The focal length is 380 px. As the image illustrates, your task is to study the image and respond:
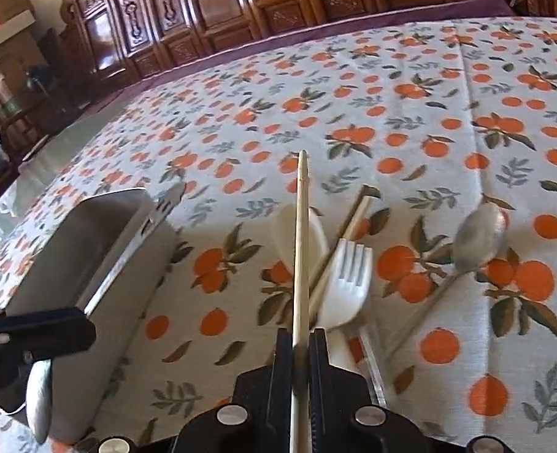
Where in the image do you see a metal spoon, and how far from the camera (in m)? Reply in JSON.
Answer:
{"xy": [476, 239], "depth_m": 0.196}

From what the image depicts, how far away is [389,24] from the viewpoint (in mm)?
931

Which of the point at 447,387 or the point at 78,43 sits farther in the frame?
the point at 78,43

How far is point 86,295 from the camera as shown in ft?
0.75

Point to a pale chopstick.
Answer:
(298, 277)

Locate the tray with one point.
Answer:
[99,252]

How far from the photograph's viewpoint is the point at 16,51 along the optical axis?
5.102ft

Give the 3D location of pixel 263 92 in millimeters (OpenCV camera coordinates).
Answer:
(-23, -188, 511)

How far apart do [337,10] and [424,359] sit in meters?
1.27

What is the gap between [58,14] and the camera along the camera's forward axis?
1620mm

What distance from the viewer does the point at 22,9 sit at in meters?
1.56

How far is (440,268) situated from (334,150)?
167mm

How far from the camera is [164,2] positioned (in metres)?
1.37

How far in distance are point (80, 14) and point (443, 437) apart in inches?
85.34

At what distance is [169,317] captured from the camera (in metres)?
0.26

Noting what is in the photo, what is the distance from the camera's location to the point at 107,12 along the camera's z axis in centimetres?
149.9

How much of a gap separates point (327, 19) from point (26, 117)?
1.54m

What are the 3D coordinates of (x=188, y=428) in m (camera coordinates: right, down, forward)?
(-0.020, 0.044, 0.073)

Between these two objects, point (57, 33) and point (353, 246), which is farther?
point (57, 33)

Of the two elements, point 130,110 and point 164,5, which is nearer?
point 130,110
